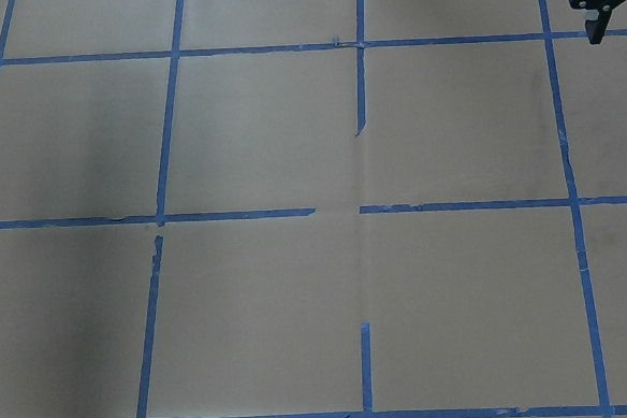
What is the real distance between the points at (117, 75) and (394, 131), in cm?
37.5
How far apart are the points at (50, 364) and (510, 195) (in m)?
0.555
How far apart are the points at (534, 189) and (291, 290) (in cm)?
30.8
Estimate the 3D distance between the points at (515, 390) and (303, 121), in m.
0.411
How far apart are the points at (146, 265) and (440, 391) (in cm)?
36.3
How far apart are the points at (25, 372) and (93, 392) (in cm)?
8.5
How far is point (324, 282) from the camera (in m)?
0.849
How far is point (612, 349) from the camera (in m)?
0.800
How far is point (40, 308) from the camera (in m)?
0.860
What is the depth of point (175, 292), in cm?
85.8
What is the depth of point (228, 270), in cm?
86.6
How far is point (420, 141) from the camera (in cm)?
91.7
